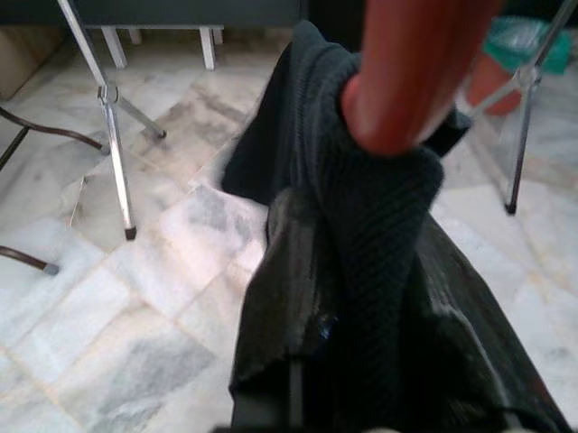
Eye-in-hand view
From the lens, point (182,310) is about 842 millimeters away.
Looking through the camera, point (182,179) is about 1130 millimeters away.
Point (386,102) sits 80 millimeters from the camera.
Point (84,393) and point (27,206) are 618 millimeters apart.
